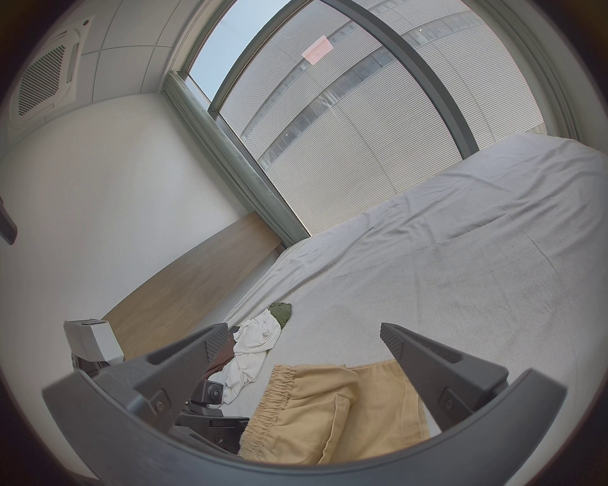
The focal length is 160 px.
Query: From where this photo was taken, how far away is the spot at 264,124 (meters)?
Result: approximately 1.191 meters
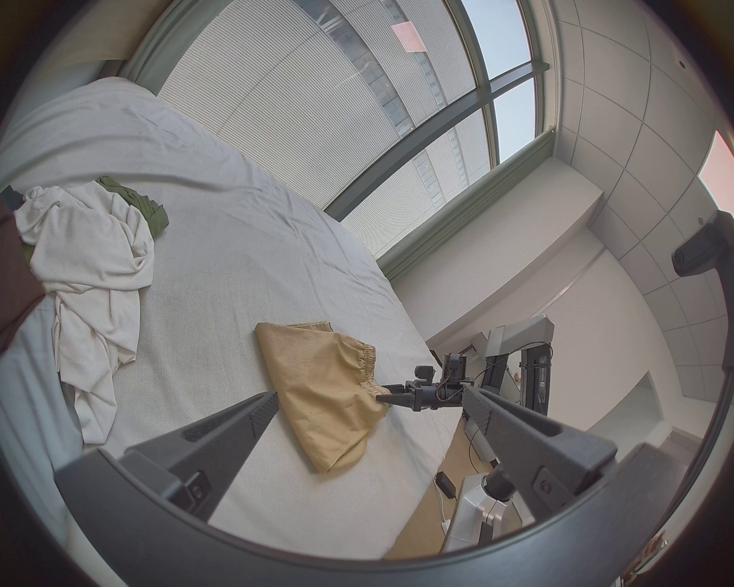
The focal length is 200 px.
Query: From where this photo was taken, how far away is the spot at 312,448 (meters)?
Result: approximately 0.231 meters
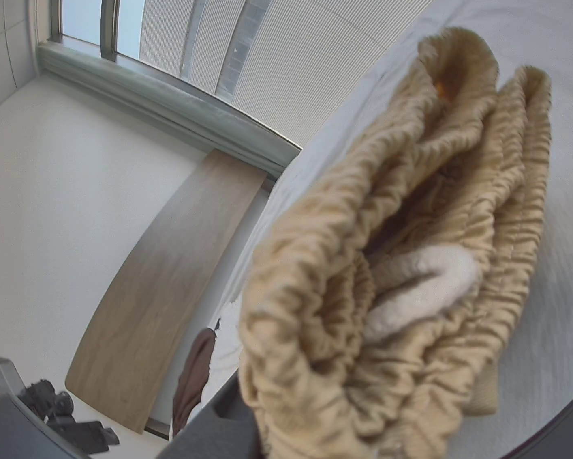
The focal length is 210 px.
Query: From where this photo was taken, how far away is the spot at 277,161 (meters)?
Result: approximately 1.214 meters
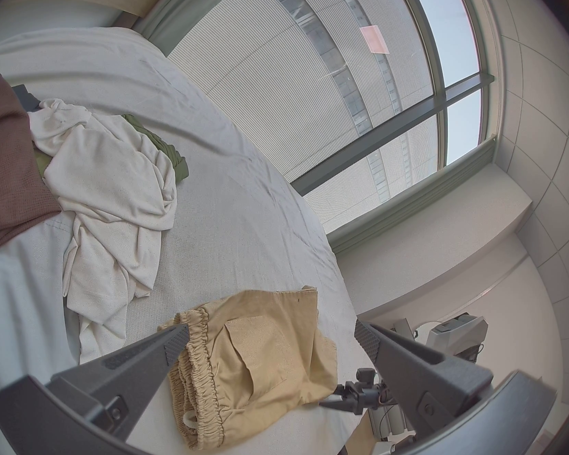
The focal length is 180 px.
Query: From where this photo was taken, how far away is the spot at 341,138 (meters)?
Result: approximately 1.368 meters
